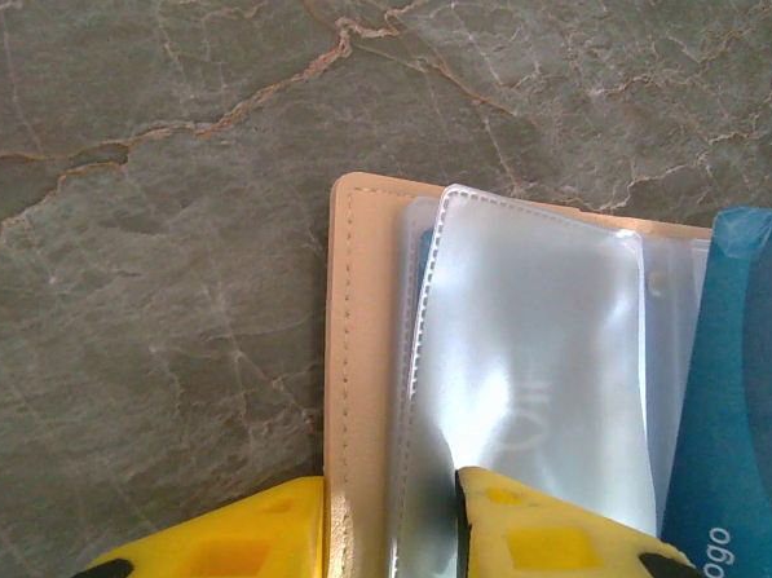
### Aligning with the blue credit card seen at (740, 427). Lateral correction? Vertical correction? Reply in plain English.
Getting the TCP in line with the blue credit card seen at (740, 427) takes 69 mm right and 7 mm up.

### How far away along the pointing direction is the blue credit card seen at (740, 427) from the gripper fingertips? Reply in plain English.
The along-axis distance from the fingertips to the blue credit card seen at (740, 427) works out to 13 mm.

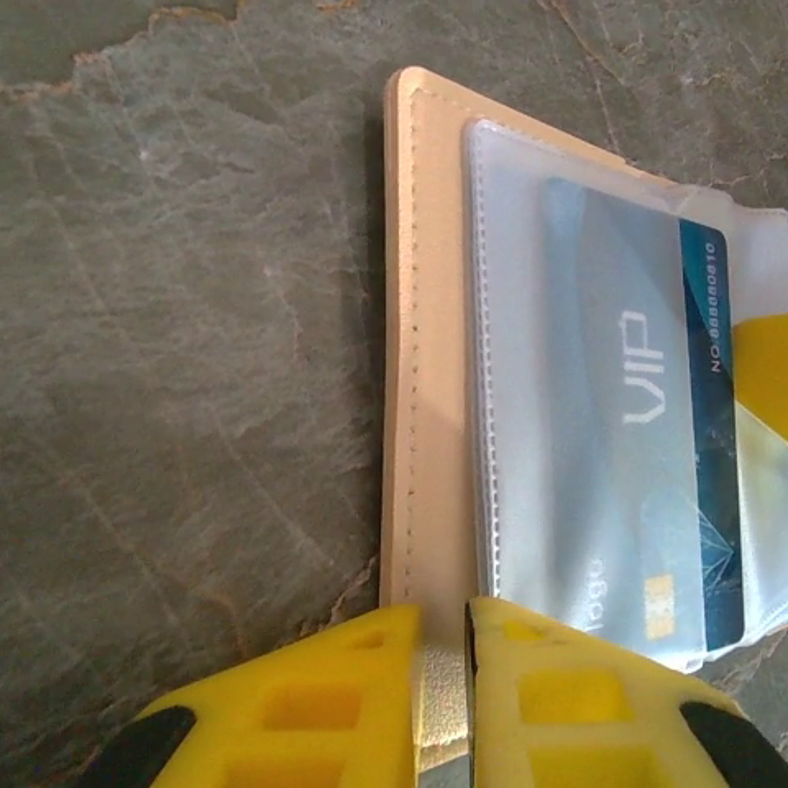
### Aligning with the tan card holder seen at (429, 329). Lateral correction? Vertical correction? Reply in plain English.
Getting the TCP in line with the tan card holder seen at (429, 329) takes 4 mm left and 39 mm up.

### How far away along the pointing direction is the tan card holder seen at (429, 329) from the gripper fingertips? Reply in plain English.
The along-axis distance from the fingertips to the tan card holder seen at (429, 329) works out to 21 mm.

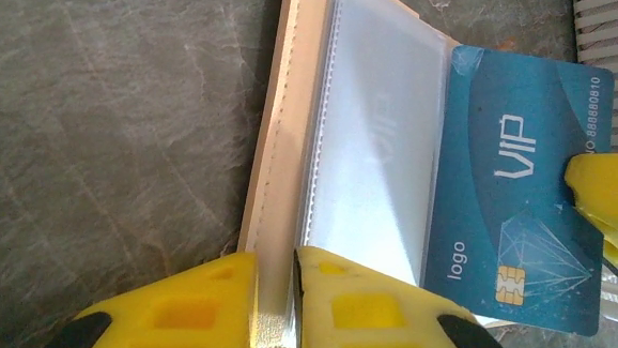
### How far away along the pointing direction is the blue credit card seen at (516, 178) from the gripper fingertips? Reply in plain English.
The along-axis distance from the fingertips to the blue credit card seen at (516, 178) works out to 43 mm.

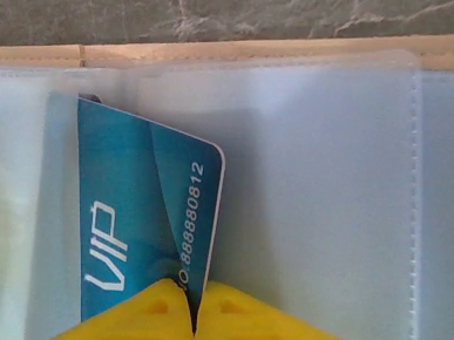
### How far away along the pointing direction is the blue VIP card seen at (134, 210) from the gripper fingertips? Reply in plain English.
The along-axis distance from the fingertips to the blue VIP card seen at (134, 210) works out to 10 mm.

